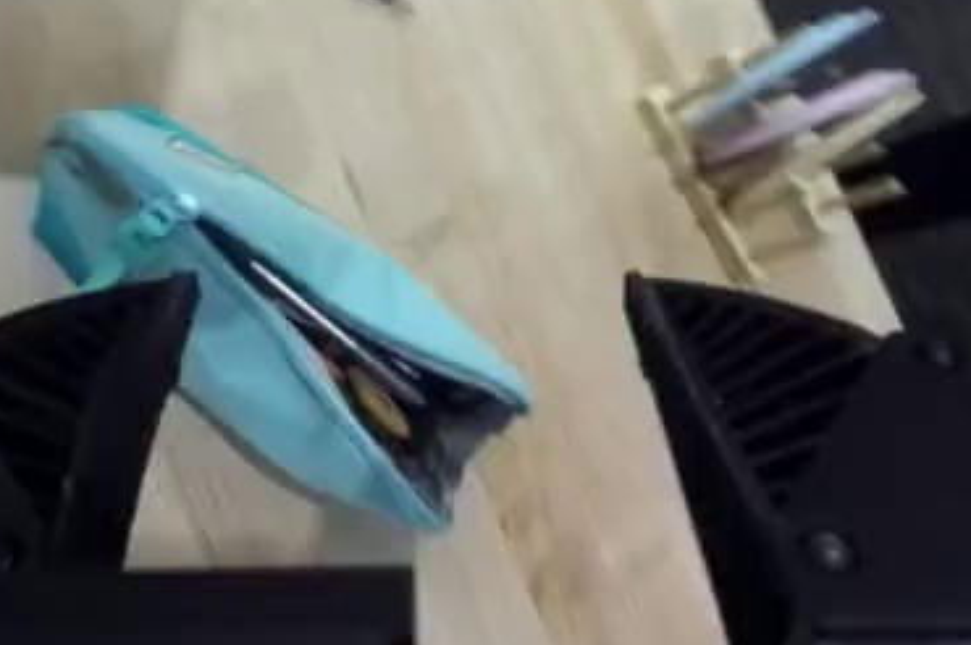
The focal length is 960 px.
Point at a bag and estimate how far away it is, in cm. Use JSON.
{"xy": [240, 281], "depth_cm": 36.4}
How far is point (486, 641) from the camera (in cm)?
46.4
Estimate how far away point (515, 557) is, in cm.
47.9
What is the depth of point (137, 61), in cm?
45.6
